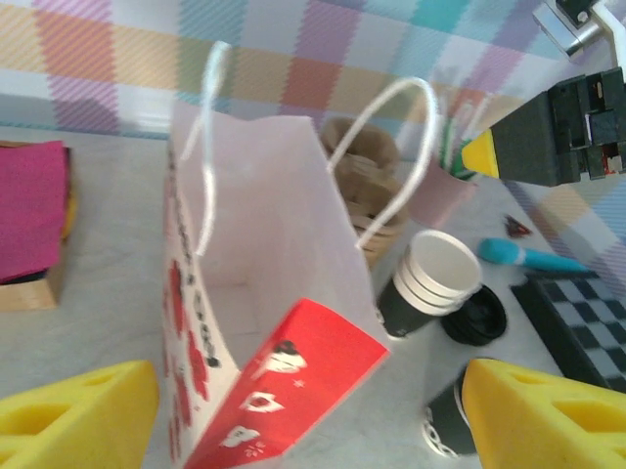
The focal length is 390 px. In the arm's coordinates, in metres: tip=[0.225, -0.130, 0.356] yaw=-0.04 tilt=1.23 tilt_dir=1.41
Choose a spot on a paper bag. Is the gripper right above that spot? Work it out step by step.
Paper bag: pixel (268, 298)
Going straight down, the gripper lands: below the picture
Gap right in the picture ~ 0.042 m
Gap up in the picture ~ 0.212 m
Picture right, in the arm's axes = (cos(yaw), sin(yaw)) = (cos(-0.04), sin(-0.04)) = (0.999, -0.040)
Picture up, in the arm's axes = (-sin(yaw), cos(yaw)) = (0.040, 0.999)
Move = gap right * picture right + gap up * picture up = 0.042 * (0.999, -0.040) + 0.212 * (0.040, 0.999) = (0.050, 0.210) m
Goal = tip + move = (0.225, -0.130) + (0.050, 0.210) = (0.275, 0.080) m
Length of the move = sqrt(0.050**2 + 0.210**2) = 0.216 m
Lined up (within 0.02 m)? 0.216 >= 0.02, so no
